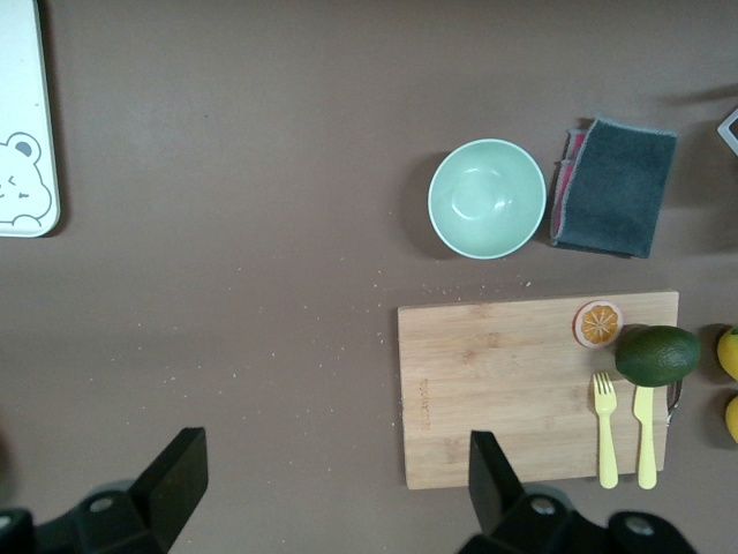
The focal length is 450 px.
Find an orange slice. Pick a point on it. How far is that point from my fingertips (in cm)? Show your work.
Where the fingertips would meet: pixel (342, 441), depth ≈ 16.4 cm
Orange slice: pixel (599, 323), depth ≈ 51.5 cm
Ahead = object depth - fingertip depth = 51.5 - 16.4 = 35.1 cm
Right of the fingertips ≈ 27.5 cm
Down from the fingertips ≈ -0.8 cm
Total distance = sqrt(ahead^2 + right^2 + down^2) = sqrt(35.1^2 + 27.5^2 + (-0.8)^2) = 44.6 cm
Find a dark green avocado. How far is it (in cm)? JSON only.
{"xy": [657, 354], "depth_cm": 46.9}
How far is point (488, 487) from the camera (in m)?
0.12
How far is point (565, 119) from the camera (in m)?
0.48
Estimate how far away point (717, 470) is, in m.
0.58
